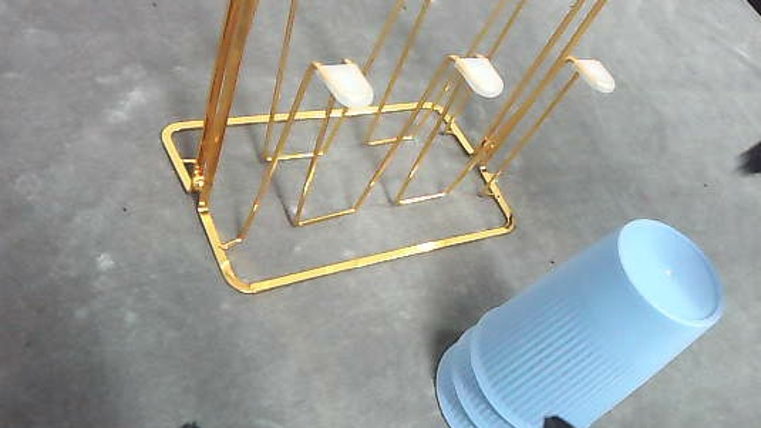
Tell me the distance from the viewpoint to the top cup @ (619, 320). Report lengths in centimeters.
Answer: 28.5
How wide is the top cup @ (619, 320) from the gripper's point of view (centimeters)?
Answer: 6.7
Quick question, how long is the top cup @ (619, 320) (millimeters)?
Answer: 128
